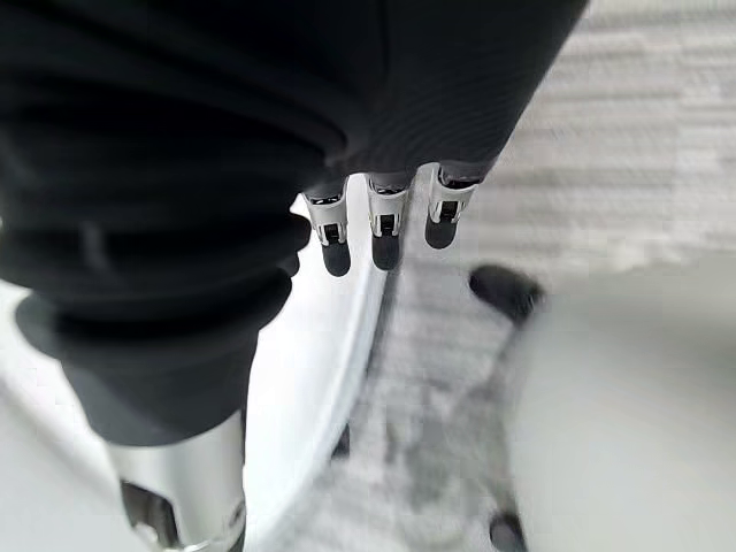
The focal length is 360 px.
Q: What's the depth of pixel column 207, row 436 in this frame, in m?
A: About 0.067 meters.
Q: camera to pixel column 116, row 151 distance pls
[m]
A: 0.043 meters or so.
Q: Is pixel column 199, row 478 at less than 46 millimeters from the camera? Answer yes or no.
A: no
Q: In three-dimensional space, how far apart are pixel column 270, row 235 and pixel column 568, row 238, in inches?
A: About 24.6 inches, straight-line.
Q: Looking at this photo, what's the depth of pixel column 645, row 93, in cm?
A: Roughly 54.5 centimeters.
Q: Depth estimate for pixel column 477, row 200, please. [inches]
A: It's about 24.3 inches away.
